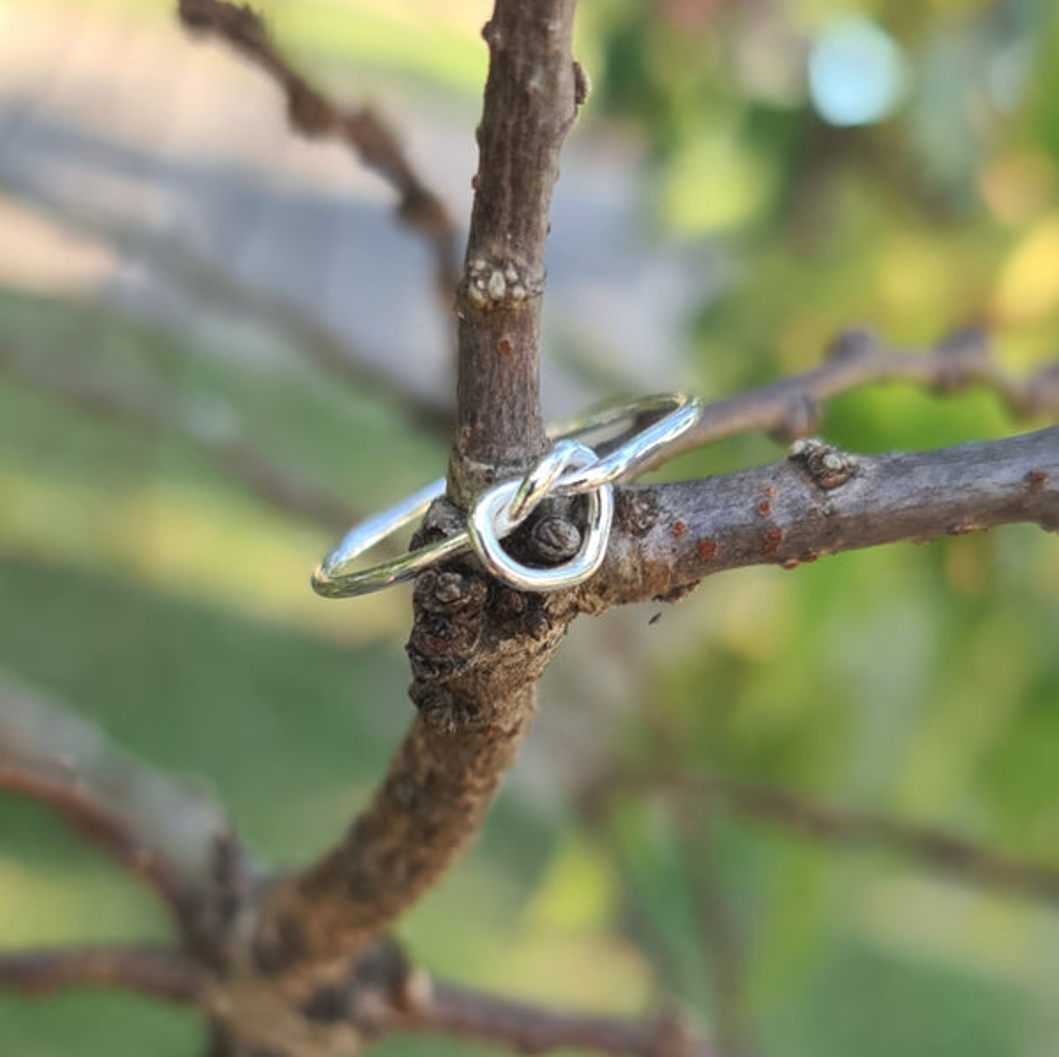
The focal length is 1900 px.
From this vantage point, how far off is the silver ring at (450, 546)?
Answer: around 8.3cm
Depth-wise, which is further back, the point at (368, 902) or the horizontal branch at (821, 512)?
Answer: the point at (368, 902)
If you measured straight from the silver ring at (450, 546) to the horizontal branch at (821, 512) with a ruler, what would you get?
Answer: around 1.7cm
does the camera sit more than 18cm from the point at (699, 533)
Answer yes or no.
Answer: no
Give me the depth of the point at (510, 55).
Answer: around 7.7cm
